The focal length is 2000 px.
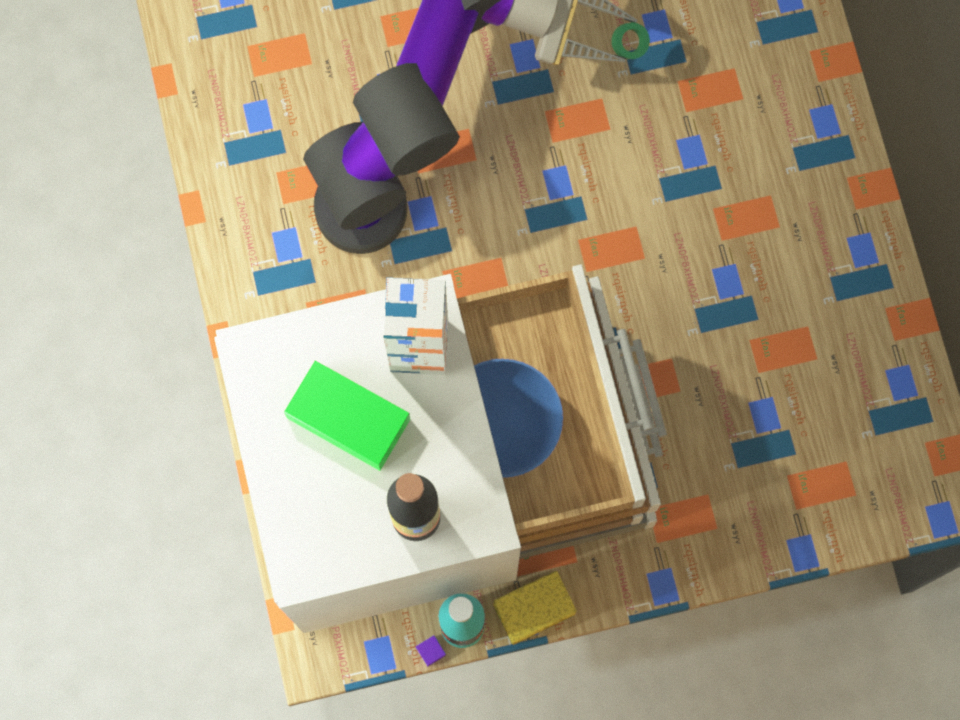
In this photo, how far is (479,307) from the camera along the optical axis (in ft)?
8.459

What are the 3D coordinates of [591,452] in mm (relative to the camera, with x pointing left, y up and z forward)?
(-141, -117, 2543)

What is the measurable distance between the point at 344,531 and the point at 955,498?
90.0cm

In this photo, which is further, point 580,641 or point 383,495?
point 580,641

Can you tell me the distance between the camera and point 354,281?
286.4 cm

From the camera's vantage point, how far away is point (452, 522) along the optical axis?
8.019 feet

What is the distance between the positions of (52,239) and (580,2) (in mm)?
1254

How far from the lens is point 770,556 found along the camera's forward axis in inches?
109.27

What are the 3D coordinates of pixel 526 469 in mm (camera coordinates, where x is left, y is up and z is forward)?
(-58, -136, 2489)

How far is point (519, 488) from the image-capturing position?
99.70 inches

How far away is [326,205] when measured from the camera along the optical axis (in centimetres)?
285.3

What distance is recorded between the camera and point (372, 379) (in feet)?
8.150

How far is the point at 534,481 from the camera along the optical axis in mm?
2534

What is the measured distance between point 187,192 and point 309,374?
1.849 feet

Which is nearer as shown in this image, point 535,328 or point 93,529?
point 535,328

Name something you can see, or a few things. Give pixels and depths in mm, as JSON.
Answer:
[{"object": "block", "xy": [430, 651], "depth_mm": 2725}, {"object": "bowl", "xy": [519, 413], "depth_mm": 2550}]

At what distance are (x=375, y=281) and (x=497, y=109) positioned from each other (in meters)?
0.313

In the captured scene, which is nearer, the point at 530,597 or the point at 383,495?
the point at 383,495
